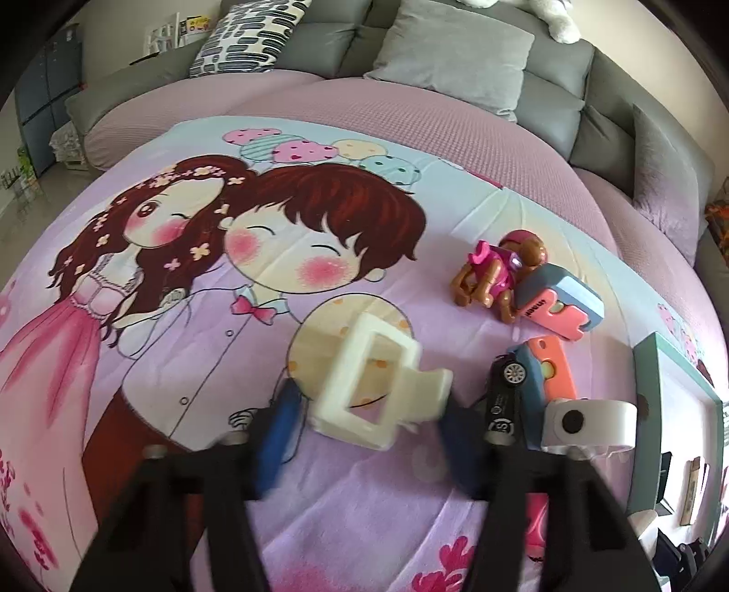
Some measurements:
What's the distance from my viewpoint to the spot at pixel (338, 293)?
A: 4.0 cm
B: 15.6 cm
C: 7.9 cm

B

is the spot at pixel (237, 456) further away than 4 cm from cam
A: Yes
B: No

A

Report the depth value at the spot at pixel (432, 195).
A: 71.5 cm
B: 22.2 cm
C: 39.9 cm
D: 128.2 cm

B

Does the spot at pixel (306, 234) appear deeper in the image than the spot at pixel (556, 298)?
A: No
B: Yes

B

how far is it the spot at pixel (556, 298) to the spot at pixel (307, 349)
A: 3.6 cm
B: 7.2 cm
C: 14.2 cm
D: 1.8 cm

C

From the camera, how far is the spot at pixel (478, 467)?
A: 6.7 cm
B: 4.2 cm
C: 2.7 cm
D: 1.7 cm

A

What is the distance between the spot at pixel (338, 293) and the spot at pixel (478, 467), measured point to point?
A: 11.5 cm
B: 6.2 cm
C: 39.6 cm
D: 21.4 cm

A

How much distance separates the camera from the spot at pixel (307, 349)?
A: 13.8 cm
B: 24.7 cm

A

